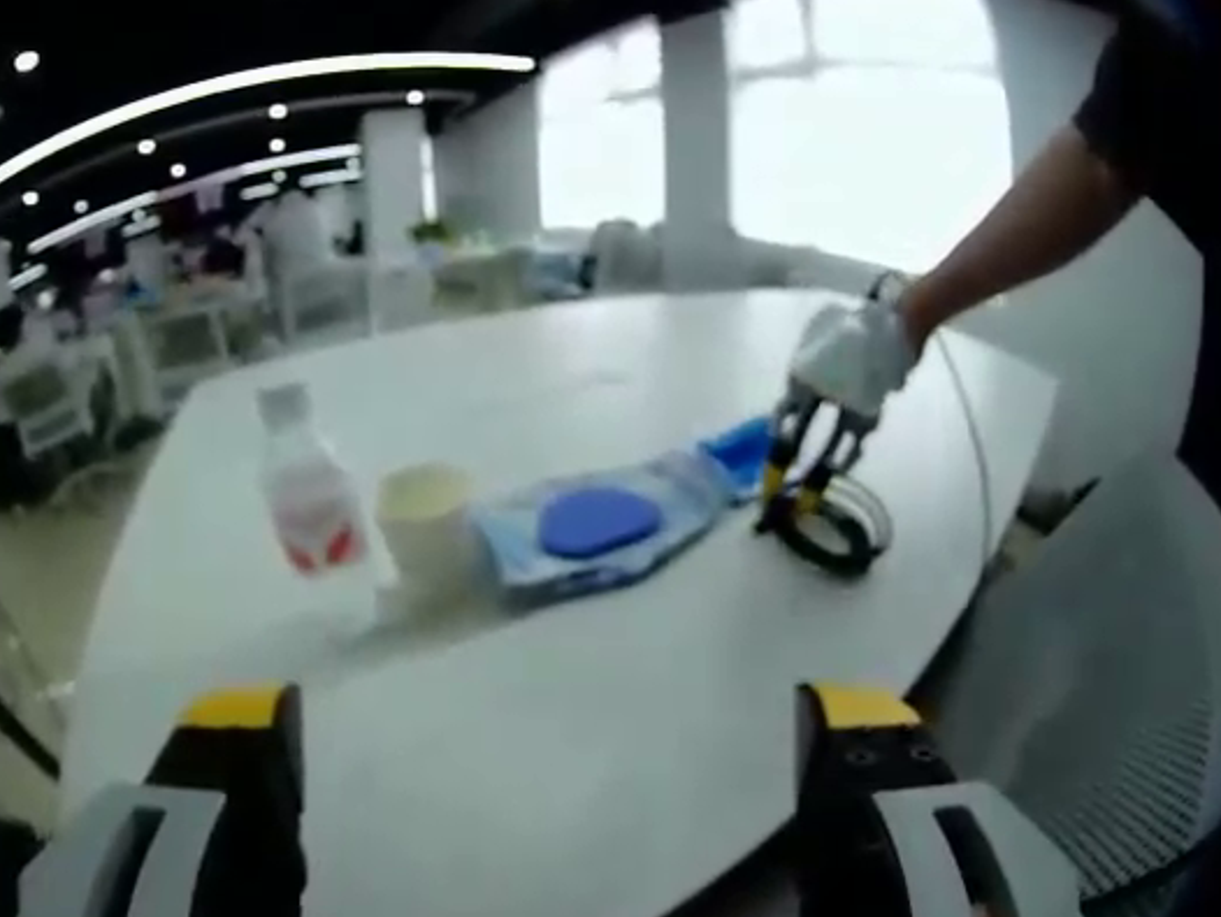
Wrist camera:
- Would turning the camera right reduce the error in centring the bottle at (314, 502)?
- no
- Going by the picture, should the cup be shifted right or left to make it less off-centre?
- right
